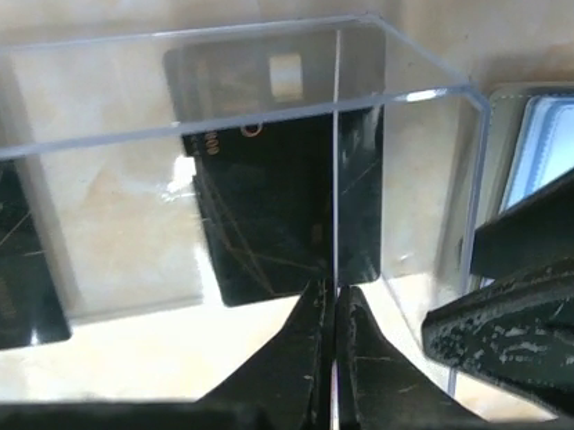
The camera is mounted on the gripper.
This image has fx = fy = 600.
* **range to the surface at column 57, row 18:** 6.0in
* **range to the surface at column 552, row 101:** 6.9in
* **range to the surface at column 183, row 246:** 7.5in
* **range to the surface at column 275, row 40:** 6.4in
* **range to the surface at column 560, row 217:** 5.3in
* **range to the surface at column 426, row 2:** 6.5in
